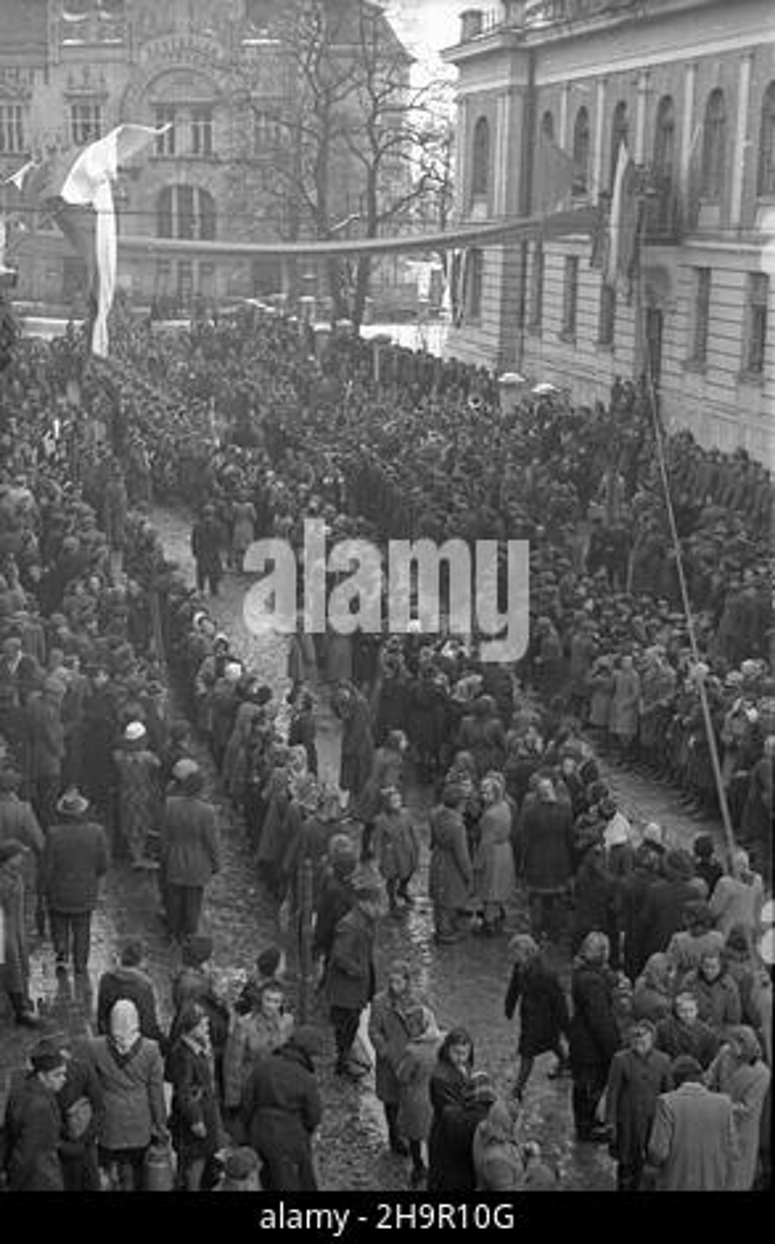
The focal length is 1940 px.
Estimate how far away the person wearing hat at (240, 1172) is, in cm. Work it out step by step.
Edges: (211, 1187), (262, 1187)
True span ≈ 20.5 cm
Apparent span = 262 − 211 = 51 px
Distance from the camera = focal length × true span / apparent span = 1940 × 20.5 / 51 = 779.8 cm
